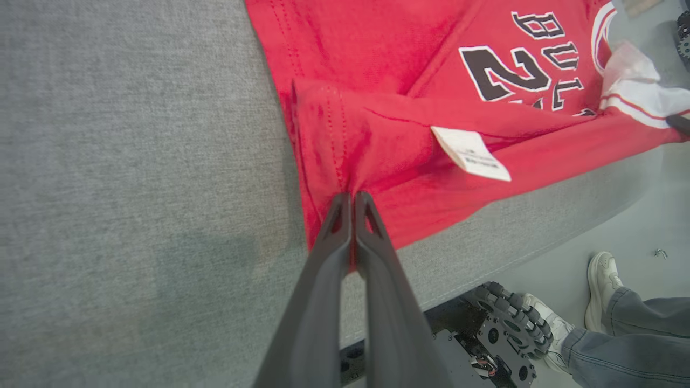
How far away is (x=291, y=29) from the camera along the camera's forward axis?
0.13m

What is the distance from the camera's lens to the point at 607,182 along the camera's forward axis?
26.8 centimetres

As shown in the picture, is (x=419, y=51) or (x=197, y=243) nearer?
(x=197, y=243)

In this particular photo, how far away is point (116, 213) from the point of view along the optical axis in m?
0.10

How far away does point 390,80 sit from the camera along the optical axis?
15.3 cm

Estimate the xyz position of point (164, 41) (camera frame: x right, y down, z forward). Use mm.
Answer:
(-76, -61, 108)

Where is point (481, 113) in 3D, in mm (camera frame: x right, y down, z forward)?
(87, -46, 167)

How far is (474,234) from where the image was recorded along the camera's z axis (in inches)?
7.17

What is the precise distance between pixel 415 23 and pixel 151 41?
140mm

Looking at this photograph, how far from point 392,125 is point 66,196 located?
14.1cm

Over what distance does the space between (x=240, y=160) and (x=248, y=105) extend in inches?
1.02

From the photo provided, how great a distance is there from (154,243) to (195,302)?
0.03 metres

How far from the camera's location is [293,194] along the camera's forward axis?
129 millimetres

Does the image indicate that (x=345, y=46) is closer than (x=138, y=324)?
No

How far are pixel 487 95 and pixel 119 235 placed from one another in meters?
0.22

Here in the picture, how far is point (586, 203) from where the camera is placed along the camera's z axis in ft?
0.82

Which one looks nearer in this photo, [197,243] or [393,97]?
[197,243]

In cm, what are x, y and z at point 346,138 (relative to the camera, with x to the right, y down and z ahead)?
(0.1, -2.3, 12.8)

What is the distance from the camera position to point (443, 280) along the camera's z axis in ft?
0.56

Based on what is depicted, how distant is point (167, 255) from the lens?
10.8 cm

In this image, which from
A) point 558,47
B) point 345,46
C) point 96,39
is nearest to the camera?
point 96,39

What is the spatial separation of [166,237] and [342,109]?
0.10m

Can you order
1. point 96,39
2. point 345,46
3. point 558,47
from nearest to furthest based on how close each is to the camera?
point 96,39 < point 345,46 < point 558,47
